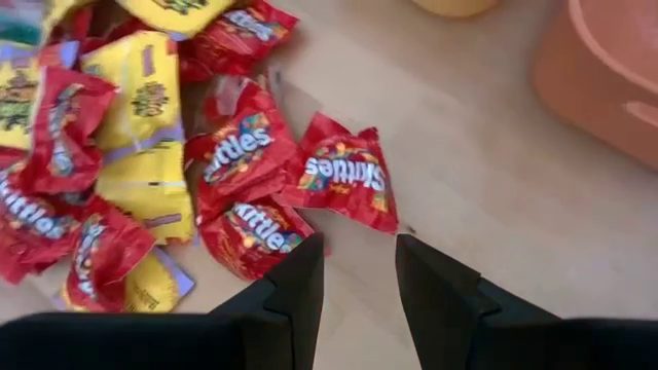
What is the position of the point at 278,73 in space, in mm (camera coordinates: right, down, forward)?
(-35, -75, 221)

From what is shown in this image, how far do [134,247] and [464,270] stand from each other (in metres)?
0.205

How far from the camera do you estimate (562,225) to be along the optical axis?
19.2 cm

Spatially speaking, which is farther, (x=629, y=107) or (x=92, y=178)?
(x=92, y=178)

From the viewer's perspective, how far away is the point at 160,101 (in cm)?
20.0

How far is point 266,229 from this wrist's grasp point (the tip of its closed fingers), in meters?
0.105

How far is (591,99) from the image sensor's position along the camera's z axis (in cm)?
15.5

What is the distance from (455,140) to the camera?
0.207 m

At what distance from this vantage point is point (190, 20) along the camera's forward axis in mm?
215

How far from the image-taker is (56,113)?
0.199m

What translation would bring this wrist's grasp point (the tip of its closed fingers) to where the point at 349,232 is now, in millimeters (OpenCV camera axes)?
(1, 10, 105)

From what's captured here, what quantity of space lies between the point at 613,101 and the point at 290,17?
0.188 m

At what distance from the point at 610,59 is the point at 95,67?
0.934ft

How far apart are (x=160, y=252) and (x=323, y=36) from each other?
0.189 m

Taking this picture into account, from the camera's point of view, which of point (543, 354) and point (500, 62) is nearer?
point (543, 354)

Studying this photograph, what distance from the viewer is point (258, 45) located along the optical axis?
0.716 feet

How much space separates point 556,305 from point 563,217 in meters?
0.051

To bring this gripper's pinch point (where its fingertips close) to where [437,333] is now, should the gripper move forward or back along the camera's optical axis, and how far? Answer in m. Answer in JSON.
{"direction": "back", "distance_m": 0.034}

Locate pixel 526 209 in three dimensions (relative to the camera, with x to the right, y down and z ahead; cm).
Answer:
(11.6, 1.3, 19.6)

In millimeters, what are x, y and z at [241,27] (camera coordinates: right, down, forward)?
(-60, -107, 223)

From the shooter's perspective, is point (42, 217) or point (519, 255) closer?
point (519, 255)

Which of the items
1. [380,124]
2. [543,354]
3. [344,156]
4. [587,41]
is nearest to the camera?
[543,354]

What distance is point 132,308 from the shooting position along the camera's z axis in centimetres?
22.2

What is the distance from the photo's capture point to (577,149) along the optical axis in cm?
19.4

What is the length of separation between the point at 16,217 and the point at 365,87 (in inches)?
9.54

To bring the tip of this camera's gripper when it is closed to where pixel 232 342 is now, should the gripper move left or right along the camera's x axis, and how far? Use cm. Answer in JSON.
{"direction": "left", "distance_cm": 2.1}

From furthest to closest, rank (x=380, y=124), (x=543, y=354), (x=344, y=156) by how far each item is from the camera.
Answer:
(x=380, y=124)
(x=344, y=156)
(x=543, y=354)
